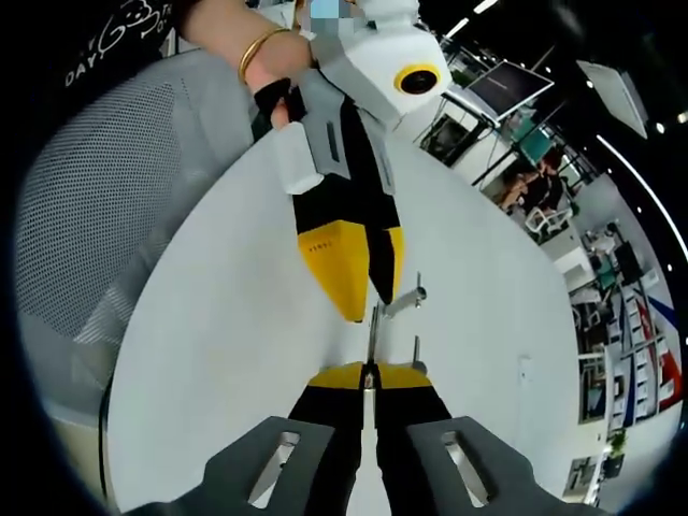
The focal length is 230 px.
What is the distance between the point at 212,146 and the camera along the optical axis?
0.230 metres

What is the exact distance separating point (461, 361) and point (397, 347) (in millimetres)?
109

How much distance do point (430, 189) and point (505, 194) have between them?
1961 millimetres

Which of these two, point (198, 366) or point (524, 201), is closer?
point (198, 366)

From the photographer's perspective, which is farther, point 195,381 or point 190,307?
point 190,307

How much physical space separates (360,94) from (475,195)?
52.0 centimetres

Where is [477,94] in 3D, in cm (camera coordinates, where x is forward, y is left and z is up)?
(53.7, -40.8, 57.4)

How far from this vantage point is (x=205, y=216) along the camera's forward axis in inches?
8.14

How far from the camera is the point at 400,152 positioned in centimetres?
44.5

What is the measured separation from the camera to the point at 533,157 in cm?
118.3

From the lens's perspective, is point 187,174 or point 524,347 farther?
point 524,347

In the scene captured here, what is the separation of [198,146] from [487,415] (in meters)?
0.548

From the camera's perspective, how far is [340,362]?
20.5 cm

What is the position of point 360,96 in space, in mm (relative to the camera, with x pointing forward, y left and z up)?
(117, -2, 105)

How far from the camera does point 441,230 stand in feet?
1.219

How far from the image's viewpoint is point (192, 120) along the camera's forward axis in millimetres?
183

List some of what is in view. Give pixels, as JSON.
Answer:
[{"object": "cotter pin", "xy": [373, 334]}]

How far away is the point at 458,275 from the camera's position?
33.8cm
